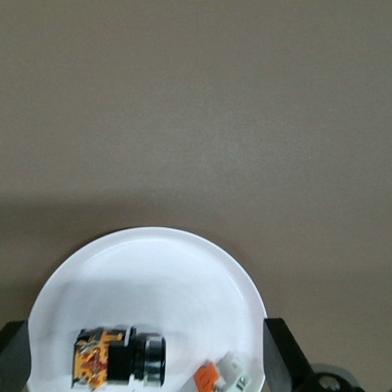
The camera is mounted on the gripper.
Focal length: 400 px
Q: Left of the end effector or right of it, where's the switch near (219,390)?
(A) right
(B) left
A: (A) right
Q: What is the remaining forward travel for the fingers to reach the switch near (219,390)?
(A) 0.242 m
(B) 0.055 m
(C) 0.115 m
A: (C) 0.115 m
Q: Need the vertical delta between the gripper's pointing axis and the switch near (219,390) in end-effector coordinates.
(A) down: 0.108 m
(B) up: 0.108 m
A: (A) down: 0.108 m
